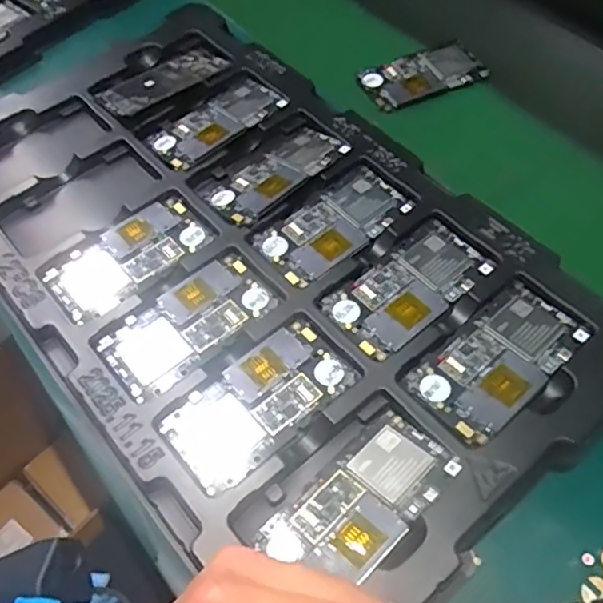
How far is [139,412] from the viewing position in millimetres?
412

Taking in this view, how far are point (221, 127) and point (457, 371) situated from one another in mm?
301

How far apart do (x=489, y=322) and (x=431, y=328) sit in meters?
0.042

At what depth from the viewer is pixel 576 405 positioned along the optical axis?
0.401m

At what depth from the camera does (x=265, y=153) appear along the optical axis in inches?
21.42

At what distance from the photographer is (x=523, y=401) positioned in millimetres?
402

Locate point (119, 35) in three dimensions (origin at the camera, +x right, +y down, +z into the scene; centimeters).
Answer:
(-19.0, -27.8, 64.9)

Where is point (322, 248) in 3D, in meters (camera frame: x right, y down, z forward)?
(0.017, -0.042, 0.484)

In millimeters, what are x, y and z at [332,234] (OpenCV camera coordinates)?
(24, -53, 491)

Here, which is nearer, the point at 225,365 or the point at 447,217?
the point at 225,365

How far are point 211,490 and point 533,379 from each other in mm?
221

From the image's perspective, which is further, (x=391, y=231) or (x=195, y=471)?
(x=391, y=231)

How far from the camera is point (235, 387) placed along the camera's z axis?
1.397ft

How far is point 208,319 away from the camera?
0.458 metres

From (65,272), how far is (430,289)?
0.282 m

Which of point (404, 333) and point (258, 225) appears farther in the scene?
point (258, 225)

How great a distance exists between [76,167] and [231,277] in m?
0.192

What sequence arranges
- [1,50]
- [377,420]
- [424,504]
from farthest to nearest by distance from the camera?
[1,50] > [377,420] > [424,504]

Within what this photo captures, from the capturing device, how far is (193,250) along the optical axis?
19.59 inches

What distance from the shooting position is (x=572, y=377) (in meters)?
0.413

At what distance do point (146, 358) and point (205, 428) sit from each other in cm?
7.0

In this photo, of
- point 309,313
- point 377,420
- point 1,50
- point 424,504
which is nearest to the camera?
point 424,504

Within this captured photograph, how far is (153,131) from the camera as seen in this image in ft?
1.840
